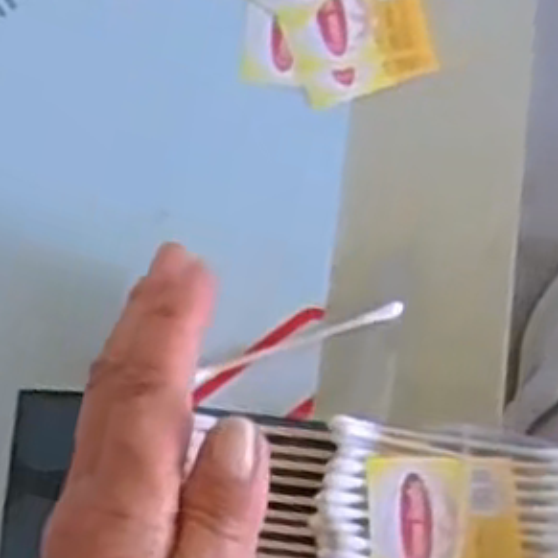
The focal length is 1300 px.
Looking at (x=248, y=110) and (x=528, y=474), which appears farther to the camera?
(x=248, y=110)

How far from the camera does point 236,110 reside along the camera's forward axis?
430 mm

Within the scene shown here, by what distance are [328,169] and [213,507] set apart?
5.65 inches

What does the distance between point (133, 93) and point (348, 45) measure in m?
0.07

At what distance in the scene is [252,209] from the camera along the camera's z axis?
16.79 inches

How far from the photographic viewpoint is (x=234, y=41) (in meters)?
0.43

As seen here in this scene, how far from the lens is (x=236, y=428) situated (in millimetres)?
329

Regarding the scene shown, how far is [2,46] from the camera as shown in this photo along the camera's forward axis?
42.9 cm

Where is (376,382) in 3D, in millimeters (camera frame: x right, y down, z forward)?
(30, 32, 403)

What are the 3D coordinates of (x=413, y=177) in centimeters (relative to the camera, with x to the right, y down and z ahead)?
(4.2, -3.2, 42.3)

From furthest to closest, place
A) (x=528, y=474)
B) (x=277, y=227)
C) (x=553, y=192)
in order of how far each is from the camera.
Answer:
(x=553, y=192) → (x=277, y=227) → (x=528, y=474)

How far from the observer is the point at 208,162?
1.407ft

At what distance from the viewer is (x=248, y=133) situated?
0.43 m

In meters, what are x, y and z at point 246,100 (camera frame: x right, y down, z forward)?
(-0.011, -0.057, 0.430)

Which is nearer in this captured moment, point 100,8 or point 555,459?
point 555,459

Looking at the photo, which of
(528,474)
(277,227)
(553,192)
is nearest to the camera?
(528,474)

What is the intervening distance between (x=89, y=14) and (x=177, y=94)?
0.04 metres

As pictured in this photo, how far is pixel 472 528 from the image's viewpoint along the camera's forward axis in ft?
1.23

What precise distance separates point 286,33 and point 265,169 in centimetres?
4.5

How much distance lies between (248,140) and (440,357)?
9.4cm

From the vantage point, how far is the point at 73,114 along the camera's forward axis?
1.396ft
